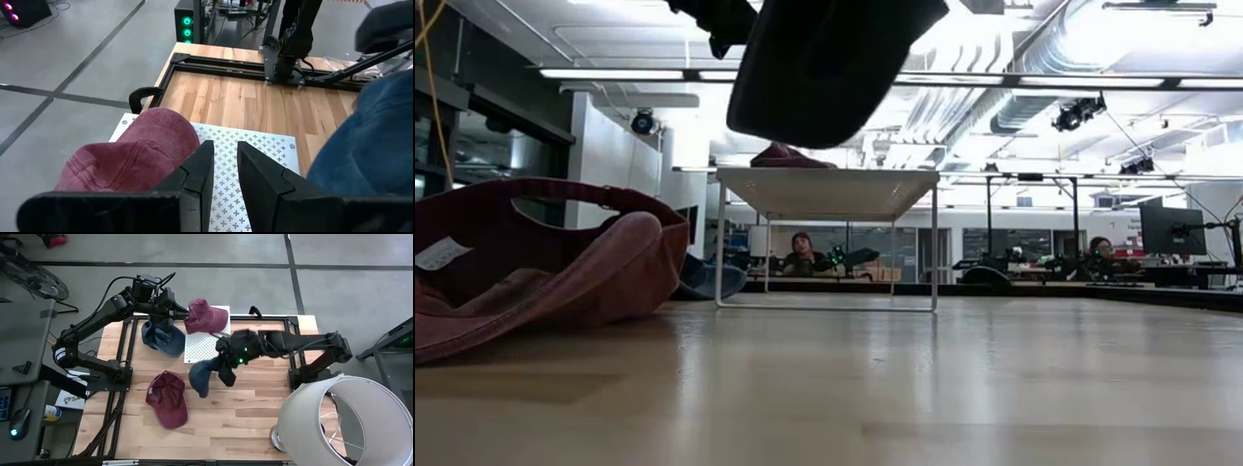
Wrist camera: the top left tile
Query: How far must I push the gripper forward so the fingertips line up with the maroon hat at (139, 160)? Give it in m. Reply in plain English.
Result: Projected onto the approach axis, the distance from the fingertips to the maroon hat at (139, 160) comes to 0.134 m.
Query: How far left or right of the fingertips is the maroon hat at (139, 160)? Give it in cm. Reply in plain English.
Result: Measured sideways from the fingers, the position of the maroon hat at (139, 160) is 9.7 cm left.
